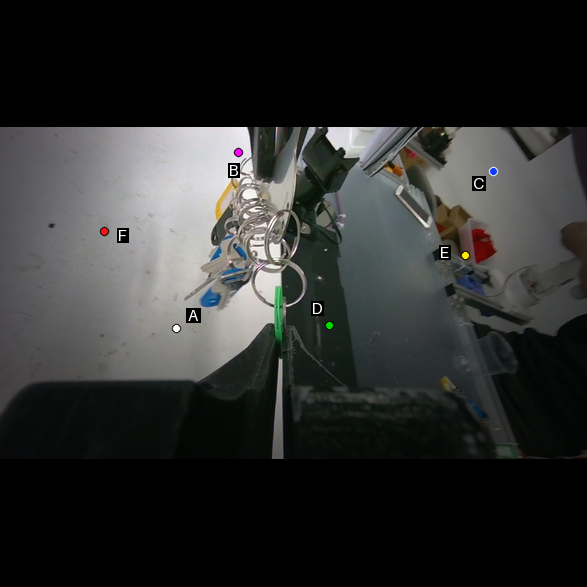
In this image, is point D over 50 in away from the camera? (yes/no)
no
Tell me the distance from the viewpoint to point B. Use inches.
22.7
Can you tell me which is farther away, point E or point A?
point E
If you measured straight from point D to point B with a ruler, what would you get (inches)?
14.8
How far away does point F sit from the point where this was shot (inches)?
14.3
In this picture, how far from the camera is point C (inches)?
88.0
